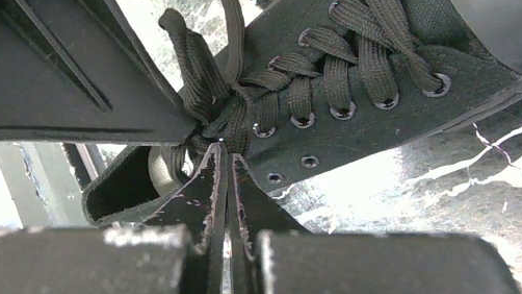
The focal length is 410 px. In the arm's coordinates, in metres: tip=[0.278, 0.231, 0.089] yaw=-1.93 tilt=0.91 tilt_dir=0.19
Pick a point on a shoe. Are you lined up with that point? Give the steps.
Shoe: pixel (425, 28)
Spot straight below the gripper: (262, 148)
Gap right in the picture ≈ 0.059 m
Gap up in the picture ≈ 0.047 m
Picture right, in the arm's axes = (cos(yaw), sin(yaw)) = (cos(-1.93), sin(-1.93)) = (-0.352, -0.936)
Picture up, in the arm's axes = (-sin(yaw), cos(yaw)) = (0.936, -0.352)
Move = gap right × picture right + gap up × picture up = 0.059 × (-0.352, -0.936) + 0.047 × (0.936, -0.352) = (0.023, -0.072) m
Goal = tip + move = (0.278, 0.231) + (0.023, -0.072) = (0.301, 0.159) m
Distance to move = √(0.023² + (-0.072)²) = 0.076 m
Lined up (within 0.02 m)? 0.076 ≥ 0.02, so no
